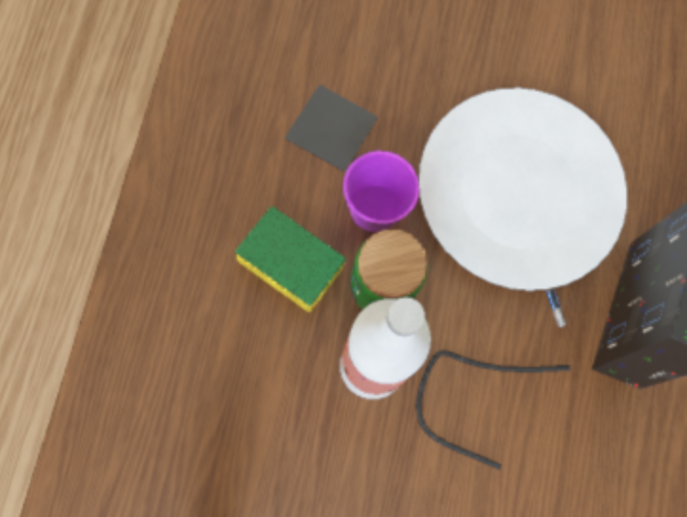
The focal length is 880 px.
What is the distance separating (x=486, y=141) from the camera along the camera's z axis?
3.596 ft

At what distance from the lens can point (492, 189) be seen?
1.081 m

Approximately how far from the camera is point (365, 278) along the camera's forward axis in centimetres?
93.8

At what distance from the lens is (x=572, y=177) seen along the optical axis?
1.091 meters

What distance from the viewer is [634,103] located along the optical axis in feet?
3.698

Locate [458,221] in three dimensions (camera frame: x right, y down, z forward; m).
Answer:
(0.139, -0.045, 1.062)

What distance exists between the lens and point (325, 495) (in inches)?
38.73

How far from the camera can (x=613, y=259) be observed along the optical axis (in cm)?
107.2

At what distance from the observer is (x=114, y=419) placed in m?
0.992

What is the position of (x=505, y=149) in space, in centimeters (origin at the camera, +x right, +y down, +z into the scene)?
(20.4, -13.7, 109.5)

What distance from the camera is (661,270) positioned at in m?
0.915

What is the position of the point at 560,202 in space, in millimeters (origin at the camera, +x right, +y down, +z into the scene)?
(271, -70, 1082)
